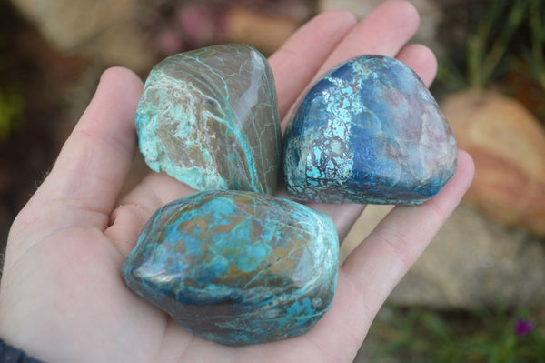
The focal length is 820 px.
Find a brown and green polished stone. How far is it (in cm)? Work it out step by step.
Location: (213, 120)
Edges: (163, 60), (271, 193)
Span in the image = sqrt((271 - 163)^2 + (193 - 60)^2) = 171 px
Actual span: about 5.7 cm
Depth = focal length * actual span / span in the image = 820 * 5.7 / 171 = 27.3 cm
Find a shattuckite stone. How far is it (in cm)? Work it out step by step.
Location: (236, 265)
Edges: (127, 259), (336, 272)
Span in the image = sqrt((336 - 127)^2 + (272 - 259)^2) = 209 px
Actual span: about 6.2 cm
Depth = focal length * actual span / span in the image = 820 * 6.2 / 209 = 24.3 cm
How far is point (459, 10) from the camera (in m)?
0.391
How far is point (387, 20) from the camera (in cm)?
31.9
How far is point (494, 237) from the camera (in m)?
0.354
